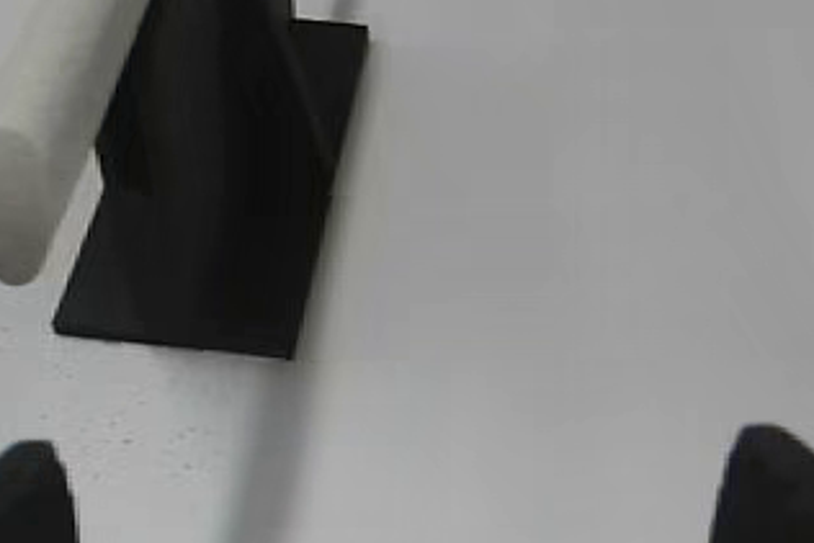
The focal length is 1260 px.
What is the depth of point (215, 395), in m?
0.390
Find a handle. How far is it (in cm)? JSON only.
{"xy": [52, 88], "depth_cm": 26.3}
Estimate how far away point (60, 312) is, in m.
0.405
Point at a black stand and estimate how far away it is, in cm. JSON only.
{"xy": [217, 150], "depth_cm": 38.7}
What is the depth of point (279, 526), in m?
0.362
